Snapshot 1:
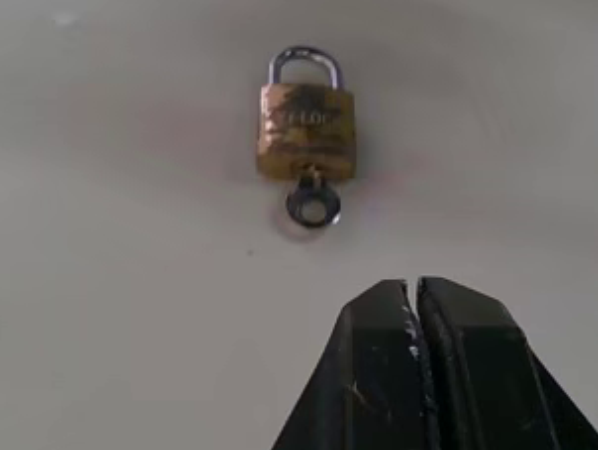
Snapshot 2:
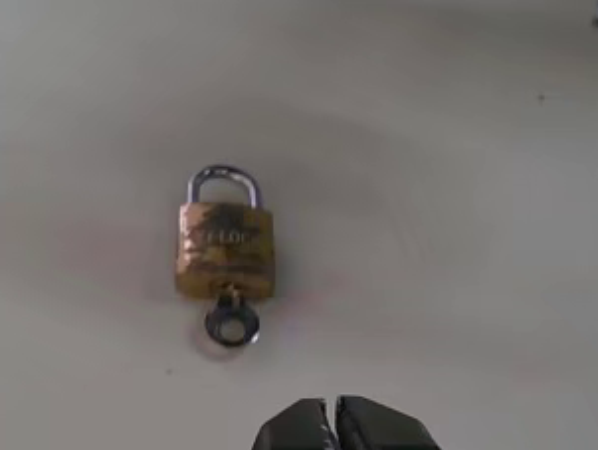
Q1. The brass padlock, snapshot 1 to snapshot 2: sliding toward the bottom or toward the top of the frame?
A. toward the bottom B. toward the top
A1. A

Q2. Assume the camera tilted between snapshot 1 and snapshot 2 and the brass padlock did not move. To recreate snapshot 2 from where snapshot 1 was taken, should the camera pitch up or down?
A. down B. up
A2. B

